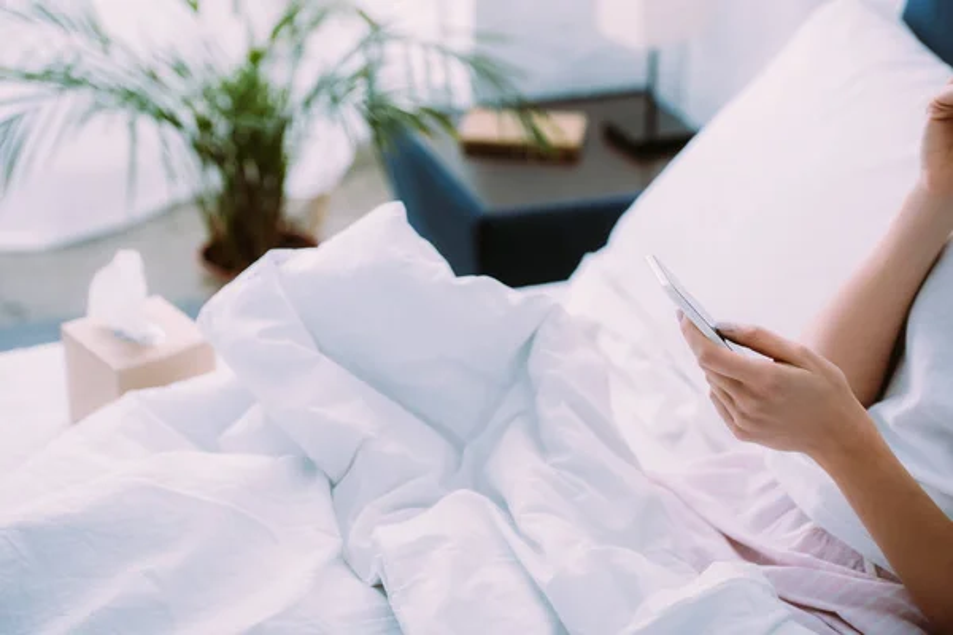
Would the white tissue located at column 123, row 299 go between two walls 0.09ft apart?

no

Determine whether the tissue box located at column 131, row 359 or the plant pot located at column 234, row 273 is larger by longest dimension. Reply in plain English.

The plant pot.

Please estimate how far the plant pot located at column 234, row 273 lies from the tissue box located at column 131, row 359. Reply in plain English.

Approximately 2.4ft.

